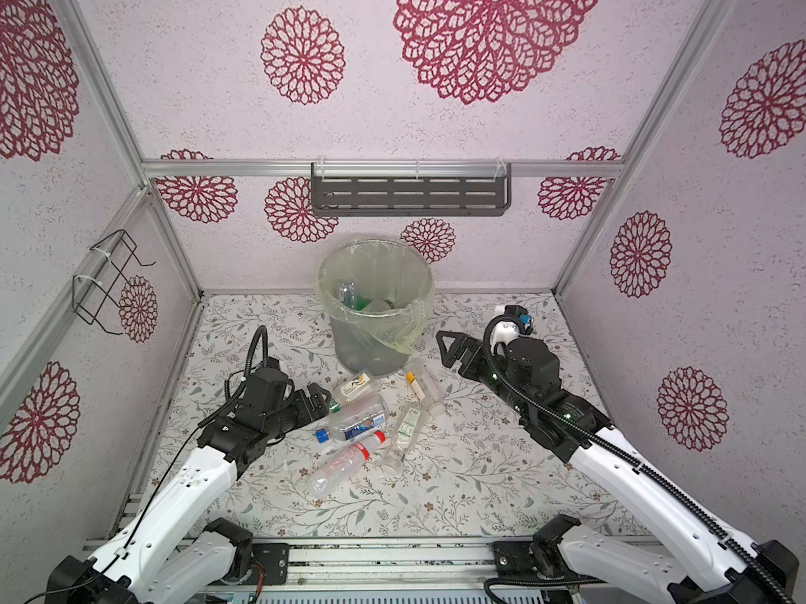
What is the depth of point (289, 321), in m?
1.162
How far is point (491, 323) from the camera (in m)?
0.587
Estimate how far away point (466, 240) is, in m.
1.150
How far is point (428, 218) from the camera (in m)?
1.095
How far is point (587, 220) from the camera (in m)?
1.080
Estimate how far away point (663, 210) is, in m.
0.867
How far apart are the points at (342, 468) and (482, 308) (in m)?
0.666
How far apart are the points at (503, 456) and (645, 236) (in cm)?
62.7
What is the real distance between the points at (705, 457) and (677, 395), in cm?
13.2
